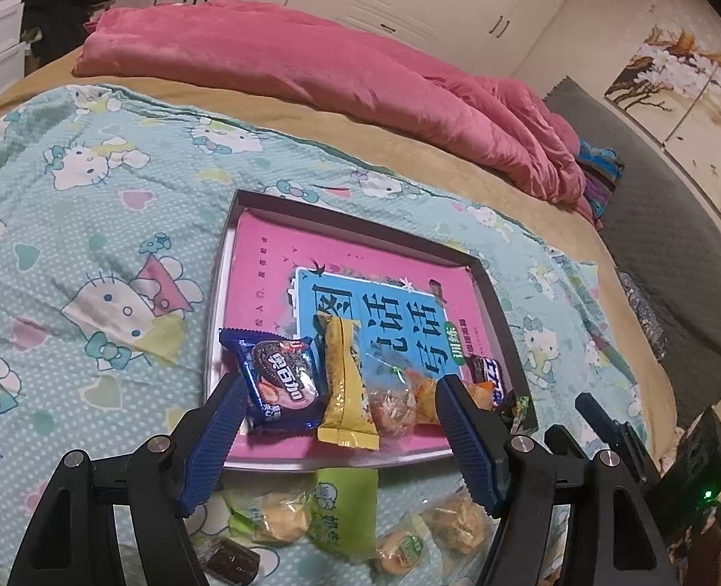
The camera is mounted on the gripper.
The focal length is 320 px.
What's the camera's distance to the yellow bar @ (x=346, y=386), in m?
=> 0.197 m
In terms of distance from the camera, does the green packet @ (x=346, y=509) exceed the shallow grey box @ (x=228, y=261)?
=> no
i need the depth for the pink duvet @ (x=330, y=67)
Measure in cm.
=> 49.1 cm
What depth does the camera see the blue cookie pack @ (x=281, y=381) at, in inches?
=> 7.5 in
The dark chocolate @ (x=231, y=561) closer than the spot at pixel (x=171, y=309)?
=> yes
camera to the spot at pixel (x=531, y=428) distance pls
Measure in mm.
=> 277 mm
